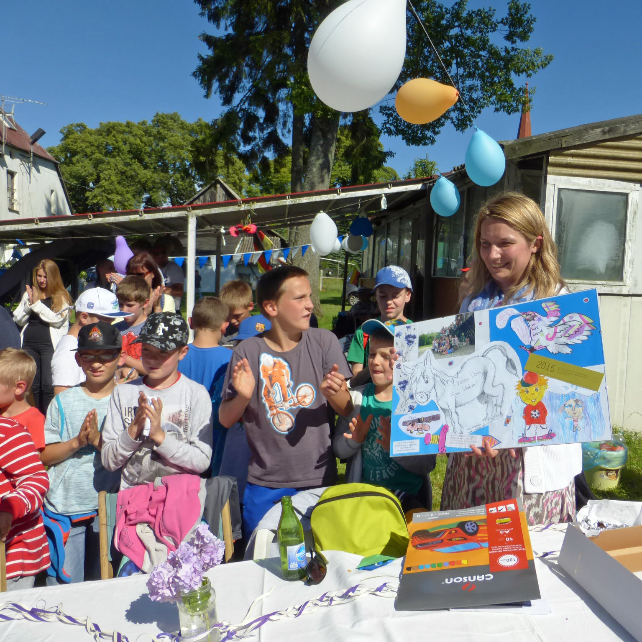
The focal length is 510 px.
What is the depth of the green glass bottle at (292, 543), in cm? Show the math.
Edge pixels: (286, 496), (295, 580)
Real size ≈ 28.0 cm
Apparent size = √((295 - 286)² + (580 - 496)²) = 84 px
Depth = focal length · real size / apparent size = 510 · 28.0 / 84 = 170.0 cm
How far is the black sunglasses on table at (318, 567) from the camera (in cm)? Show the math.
Edge pixels: (320, 552), (309, 585)
Real size ≈ 11.2 cm
Apparent size = √((320 - 309)² + (585 - 552)²) = 35 px
Depth = focal length · real size / apparent size = 510 · 11.2 / 35 = 163.2 cm
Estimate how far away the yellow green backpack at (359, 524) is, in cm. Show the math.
Edge pixels: (310, 522), (406, 522)
Real size ≈ 34.5 cm
Apparent size = 406 - 310 = 96 px
Depth = focal length · real size / apparent size = 510 · 34.5 / 96 = 183.3 cm
